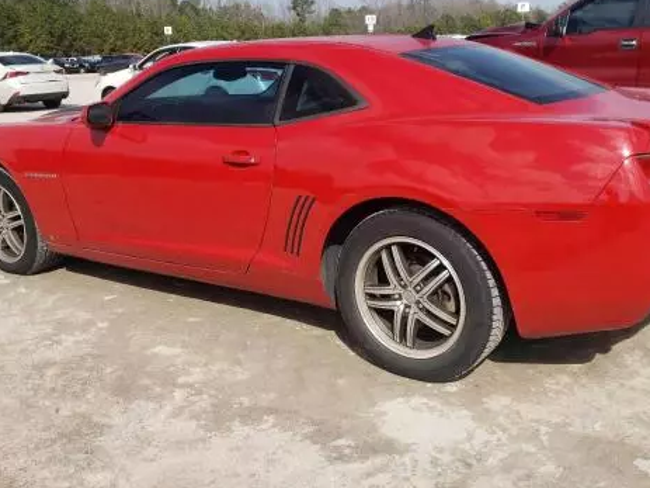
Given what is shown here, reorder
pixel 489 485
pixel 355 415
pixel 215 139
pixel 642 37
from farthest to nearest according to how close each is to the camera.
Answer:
pixel 642 37, pixel 215 139, pixel 355 415, pixel 489 485

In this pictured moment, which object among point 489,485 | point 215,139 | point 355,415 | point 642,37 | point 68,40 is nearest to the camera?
point 489,485

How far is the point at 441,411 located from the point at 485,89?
1.30 metres

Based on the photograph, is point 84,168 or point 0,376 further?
point 84,168

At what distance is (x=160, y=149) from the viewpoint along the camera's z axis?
3.72 m

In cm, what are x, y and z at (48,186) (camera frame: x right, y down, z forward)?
(-153, -32, 429)

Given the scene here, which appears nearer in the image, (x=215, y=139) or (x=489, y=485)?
(x=489, y=485)

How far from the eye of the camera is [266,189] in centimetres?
335

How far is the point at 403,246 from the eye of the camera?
3106mm

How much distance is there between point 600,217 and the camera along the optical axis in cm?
262

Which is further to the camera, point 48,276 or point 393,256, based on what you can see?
point 48,276

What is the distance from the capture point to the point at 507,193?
2737 mm

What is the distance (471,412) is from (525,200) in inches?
32.3

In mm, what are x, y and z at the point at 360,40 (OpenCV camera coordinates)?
(165, -957, 3560)

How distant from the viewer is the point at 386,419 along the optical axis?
2851mm

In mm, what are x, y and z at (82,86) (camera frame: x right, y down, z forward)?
(-8362, -5425, 26477)

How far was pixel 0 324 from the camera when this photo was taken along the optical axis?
3979mm

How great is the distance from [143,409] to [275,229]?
0.93m

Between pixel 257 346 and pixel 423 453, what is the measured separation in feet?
3.82

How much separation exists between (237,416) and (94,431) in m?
0.53

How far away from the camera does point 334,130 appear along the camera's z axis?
3197 mm

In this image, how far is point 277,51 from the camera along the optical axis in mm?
3542

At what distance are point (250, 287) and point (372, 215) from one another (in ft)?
2.71
